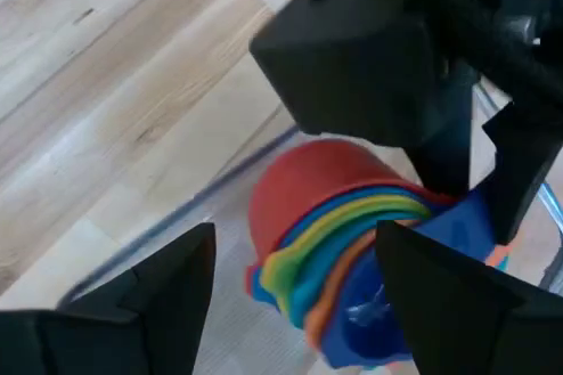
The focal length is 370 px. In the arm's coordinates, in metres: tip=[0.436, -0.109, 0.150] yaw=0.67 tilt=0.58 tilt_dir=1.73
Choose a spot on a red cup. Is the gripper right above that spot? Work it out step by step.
Red cup: at (327, 168)
Spot straight below the gripper: (210, 233)
Error right in the picture ≈ 0.031 m
Error up in the picture ≈ 0.028 m
Picture right, in the arm's axes = (cos(yaw), sin(yaw)) = (cos(0.67), sin(0.67)) = (0.784, 0.621)
Picture up, in the arm's axes = (-sin(yaw), cos(yaw)) = (-0.621, 0.784)
Move = error right × picture right + error up × picture up = 0.031 × (0.784, 0.621) + 0.028 × (-0.621, 0.784) = (0.007, 0.041) m
Target = tip + move = (0.436, -0.109) + (0.007, 0.041) = (0.443, -0.068) m
Length of the move = √(0.007² + 0.041²) = 0.042 m
Lined up (within 0.02 m)? 0.042 ≥ 0.02, so no
